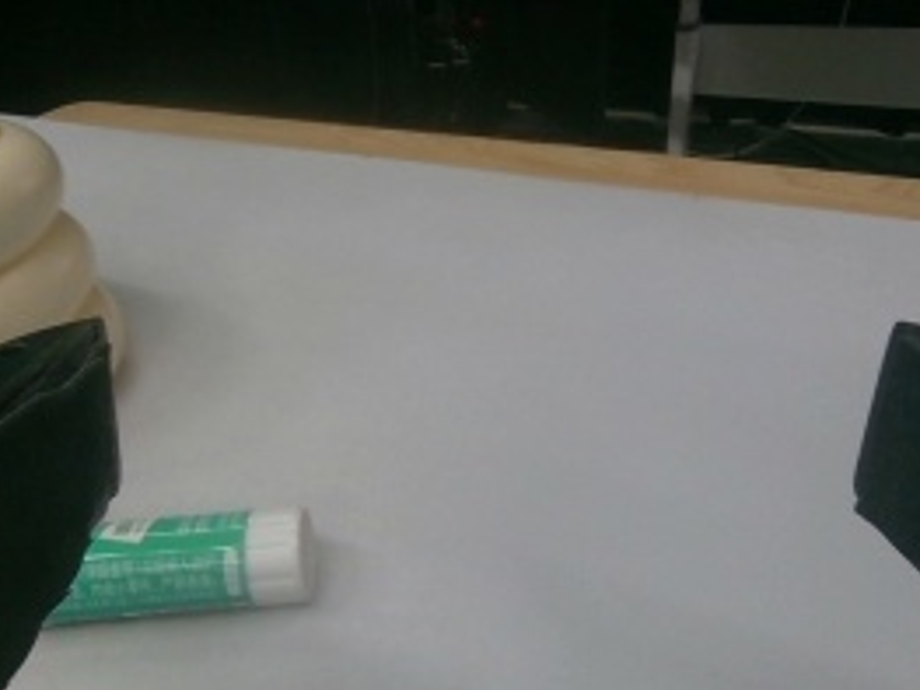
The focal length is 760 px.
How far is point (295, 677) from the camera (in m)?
0.190
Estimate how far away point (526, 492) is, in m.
0.234
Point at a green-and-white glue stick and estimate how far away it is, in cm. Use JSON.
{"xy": [225, 562], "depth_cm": 19.7}
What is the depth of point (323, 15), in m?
1.553
